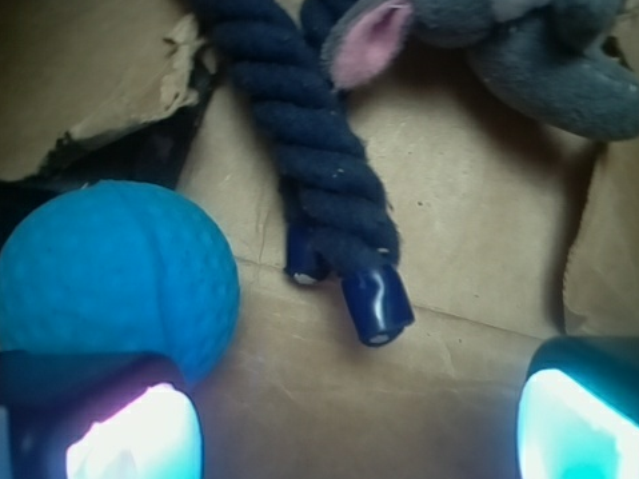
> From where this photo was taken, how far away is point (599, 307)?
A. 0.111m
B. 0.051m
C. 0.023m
A. 0.111m
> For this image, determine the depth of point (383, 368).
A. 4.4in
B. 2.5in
A. 4.4in
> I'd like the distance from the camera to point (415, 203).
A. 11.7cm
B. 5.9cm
A. 11.7cm
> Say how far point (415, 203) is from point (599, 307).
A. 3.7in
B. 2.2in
B. 2.2in
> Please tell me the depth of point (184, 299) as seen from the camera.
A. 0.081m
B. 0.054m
A. 0.081m
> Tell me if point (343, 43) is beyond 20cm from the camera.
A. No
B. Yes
A. No
